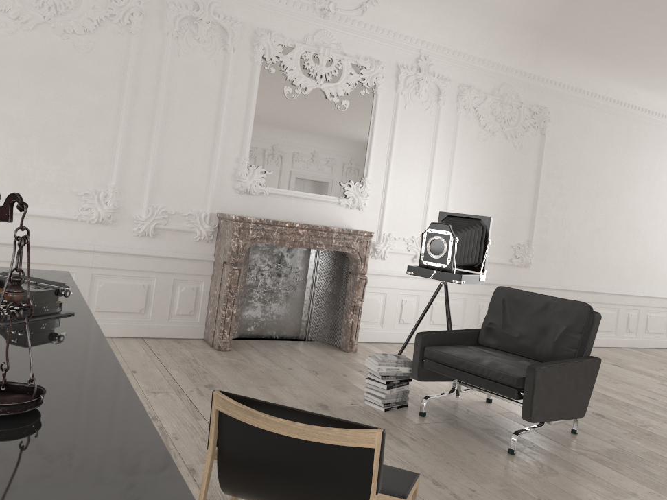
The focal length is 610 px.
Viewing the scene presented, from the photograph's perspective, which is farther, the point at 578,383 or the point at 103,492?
the point at 578,383

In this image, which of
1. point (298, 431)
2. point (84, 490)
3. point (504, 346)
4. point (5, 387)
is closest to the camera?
point (84, 490)

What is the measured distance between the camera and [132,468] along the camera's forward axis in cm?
106

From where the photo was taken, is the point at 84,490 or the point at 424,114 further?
the point at 424,114

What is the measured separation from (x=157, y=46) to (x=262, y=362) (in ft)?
9.90

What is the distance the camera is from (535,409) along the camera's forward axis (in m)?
3.86

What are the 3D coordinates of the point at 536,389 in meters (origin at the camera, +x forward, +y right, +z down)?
(3.84, 1.26, 0.86)

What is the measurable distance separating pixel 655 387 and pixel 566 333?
282 cm

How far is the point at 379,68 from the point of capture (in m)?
6.49

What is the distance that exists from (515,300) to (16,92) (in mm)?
4434

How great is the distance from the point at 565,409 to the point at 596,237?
4.95m

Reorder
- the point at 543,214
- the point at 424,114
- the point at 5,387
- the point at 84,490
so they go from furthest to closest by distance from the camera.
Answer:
1. the point at 543,214
2. the point at 424,114
3. the point at 5,387
4. the point at 84,490

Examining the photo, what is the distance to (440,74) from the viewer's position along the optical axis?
6949 mm

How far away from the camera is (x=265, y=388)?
4651 millimetres

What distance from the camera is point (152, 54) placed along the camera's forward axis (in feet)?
17.8

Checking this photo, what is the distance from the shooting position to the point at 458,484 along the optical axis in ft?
11.1

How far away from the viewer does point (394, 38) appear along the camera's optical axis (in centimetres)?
658

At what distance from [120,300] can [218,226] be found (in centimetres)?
112

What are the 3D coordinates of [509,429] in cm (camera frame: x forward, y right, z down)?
(447, 126, 128)

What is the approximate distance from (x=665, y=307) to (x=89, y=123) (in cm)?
845

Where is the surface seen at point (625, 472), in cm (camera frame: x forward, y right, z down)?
(392, 183, 138)

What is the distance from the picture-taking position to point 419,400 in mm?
4869

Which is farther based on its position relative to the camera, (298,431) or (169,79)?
(169,79)
